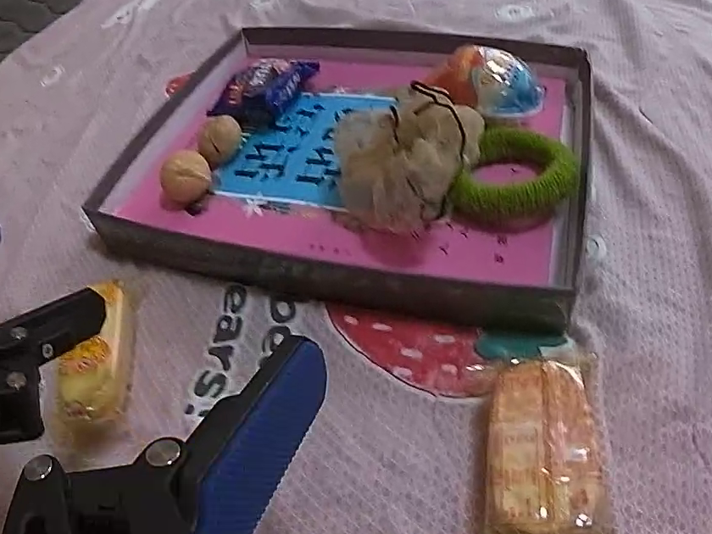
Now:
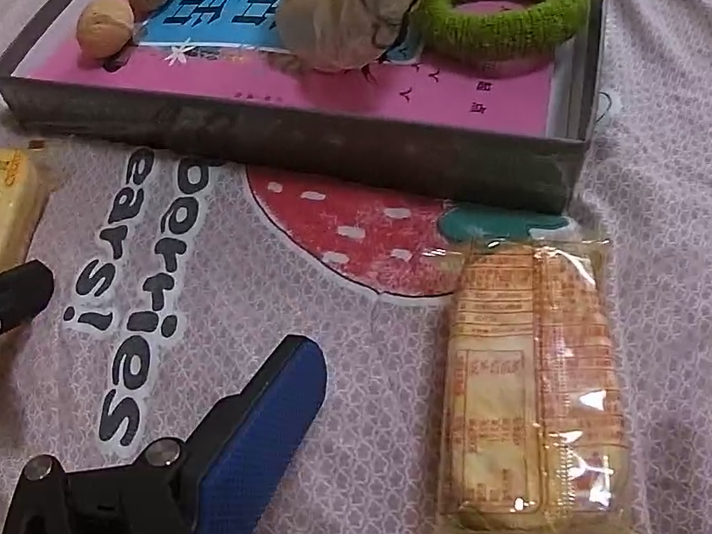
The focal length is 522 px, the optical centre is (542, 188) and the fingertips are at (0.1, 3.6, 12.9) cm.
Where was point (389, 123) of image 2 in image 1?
[435, 278]
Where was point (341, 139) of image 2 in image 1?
[398, 285]
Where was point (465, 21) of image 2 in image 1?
[485, 192]
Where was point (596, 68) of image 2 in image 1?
[583, 229]
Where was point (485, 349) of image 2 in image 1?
[512, 428]
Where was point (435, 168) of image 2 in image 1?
[469, 305]
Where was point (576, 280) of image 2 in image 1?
[571, 383]
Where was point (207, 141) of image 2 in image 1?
[289, 281]
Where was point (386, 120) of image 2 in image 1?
[433, 276]
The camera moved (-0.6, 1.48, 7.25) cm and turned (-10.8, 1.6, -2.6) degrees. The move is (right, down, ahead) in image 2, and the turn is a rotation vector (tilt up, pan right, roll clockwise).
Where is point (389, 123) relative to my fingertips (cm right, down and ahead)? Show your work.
In image 1: (435, 278)
Lens distortion: too large to triangulate
Depth ≈ 15.4 cm
Right of the camera ≈ -4.7 cm
Down from the camera ≈ -2.0 cm
From the fingertips = (right, down, depth) − fingertips = (-4.7, -2.0, 15.4) − (0.1, 3.6, 12.9) = (-4.8, -5.6, 2.5) cm
Would the fingertips close on that exact spot? no
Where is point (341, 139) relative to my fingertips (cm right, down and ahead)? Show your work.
In image 1: (398, 285)
Lens distortion: too large to triangulate
Depth ≈ 16.1 cm
Right of the camera ≈ -6.6 cm
Down from the camera ≈ -1.6 cm
From the fingertips = (right, down, depth) − fingertips = (-6.6, -1.6, 16.1) − (0.1, 3.6, 12.9) = (-6.7, -5.2, 3.2) cm
Would the fingertips close on that exact spot? no
